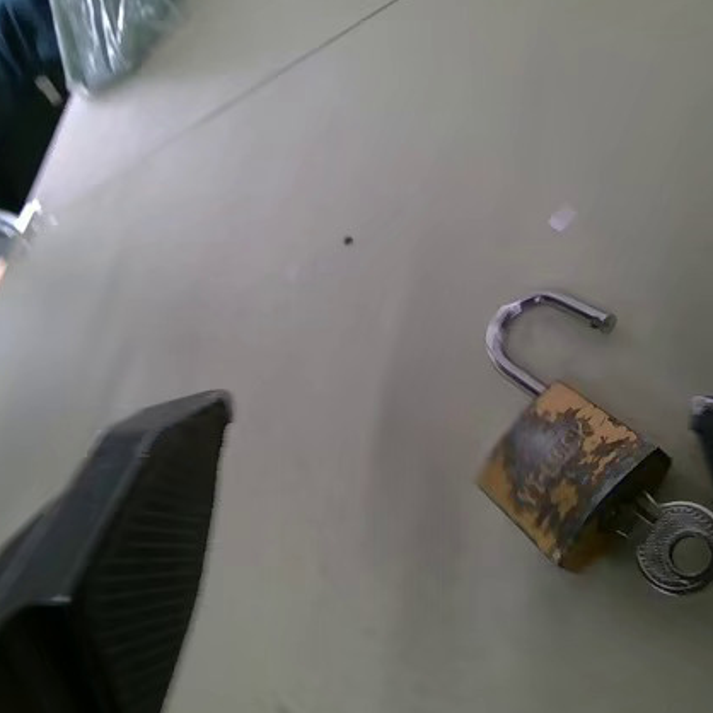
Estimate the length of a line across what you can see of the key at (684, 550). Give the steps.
Physical size: about 1.3 cm
Edges: (663, 592), (707, 507)
Size in pixels = sqrt((707 - 663)^2 + (592 - 507)^2) = 96 px
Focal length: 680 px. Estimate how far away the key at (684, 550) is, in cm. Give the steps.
Depth = focal length * physical size / size in pixels = 680 * 1.3 / 96 = 9.2 cm
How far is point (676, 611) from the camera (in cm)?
9.4
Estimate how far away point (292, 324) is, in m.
0.195
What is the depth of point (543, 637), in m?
0.106
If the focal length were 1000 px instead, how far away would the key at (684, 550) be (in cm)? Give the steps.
Depth = focal length * physical size / size in pixels = 1000 * 1.3 / 96 = 13.5 cm
